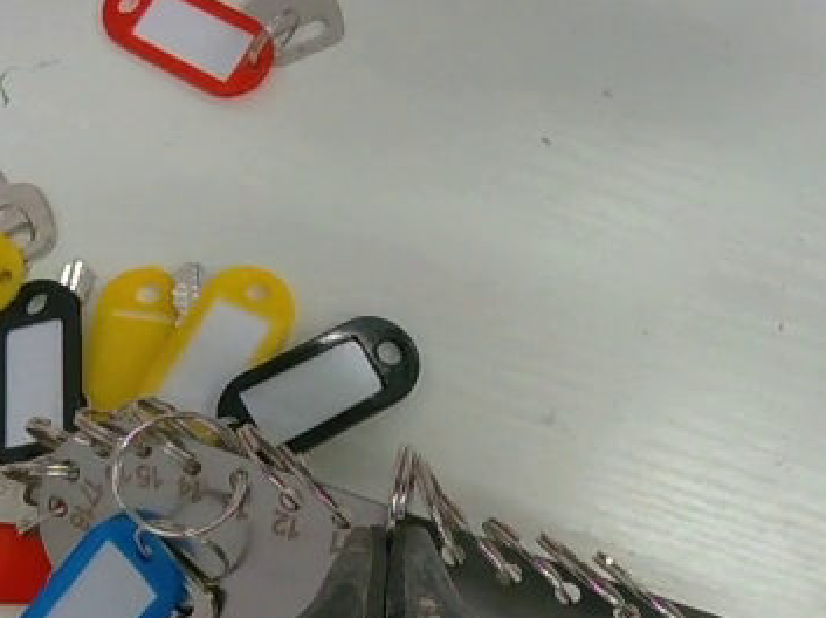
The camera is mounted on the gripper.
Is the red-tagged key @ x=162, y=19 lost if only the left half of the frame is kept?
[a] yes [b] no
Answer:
b
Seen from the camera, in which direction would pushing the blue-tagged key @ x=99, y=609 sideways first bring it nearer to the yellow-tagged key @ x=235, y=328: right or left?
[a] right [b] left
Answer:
a
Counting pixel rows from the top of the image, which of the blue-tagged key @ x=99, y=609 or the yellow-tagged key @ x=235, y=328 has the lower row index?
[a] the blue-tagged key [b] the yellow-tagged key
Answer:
b
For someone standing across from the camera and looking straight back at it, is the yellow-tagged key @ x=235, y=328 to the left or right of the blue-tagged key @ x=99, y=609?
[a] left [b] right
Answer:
a
